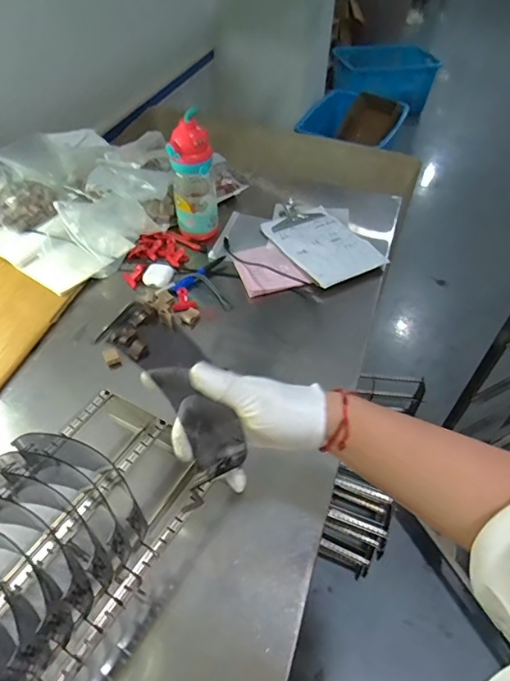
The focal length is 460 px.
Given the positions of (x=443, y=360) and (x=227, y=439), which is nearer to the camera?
(x=227, y=439)

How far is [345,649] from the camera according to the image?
1.128 metres

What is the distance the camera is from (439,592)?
1167mm

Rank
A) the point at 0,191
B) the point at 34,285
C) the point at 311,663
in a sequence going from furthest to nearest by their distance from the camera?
the point at 311,663 → the point at 0,191 → the point at 34,285

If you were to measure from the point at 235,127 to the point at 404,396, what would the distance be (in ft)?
3.684

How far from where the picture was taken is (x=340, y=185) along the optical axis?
1652 millimetres

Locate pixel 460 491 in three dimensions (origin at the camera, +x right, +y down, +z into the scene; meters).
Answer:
(0.169, 0.124, 0.378)

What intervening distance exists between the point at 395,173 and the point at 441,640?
1.286 meters

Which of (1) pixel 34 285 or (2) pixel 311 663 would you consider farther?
(2) pixel 311 663

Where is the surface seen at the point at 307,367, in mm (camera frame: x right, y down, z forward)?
(79, 40, 684)

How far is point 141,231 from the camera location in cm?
83.4

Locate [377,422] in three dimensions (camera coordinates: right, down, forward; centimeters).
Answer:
(10.0, 6.8, 37.6)

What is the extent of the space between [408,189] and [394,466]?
1.275 metres

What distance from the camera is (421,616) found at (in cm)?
115.6

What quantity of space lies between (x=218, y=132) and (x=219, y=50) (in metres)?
0.784

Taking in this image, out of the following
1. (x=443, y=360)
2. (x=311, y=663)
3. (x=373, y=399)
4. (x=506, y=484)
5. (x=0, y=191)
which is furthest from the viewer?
(x=443, y=360)

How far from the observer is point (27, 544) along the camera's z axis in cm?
44.3

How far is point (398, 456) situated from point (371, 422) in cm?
3.8

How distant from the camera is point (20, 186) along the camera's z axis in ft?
2.788

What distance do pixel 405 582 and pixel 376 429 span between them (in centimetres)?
103.1

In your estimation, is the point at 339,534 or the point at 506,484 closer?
the point at 506,484

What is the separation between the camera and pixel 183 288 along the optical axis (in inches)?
29.17

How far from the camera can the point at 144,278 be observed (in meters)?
0.769
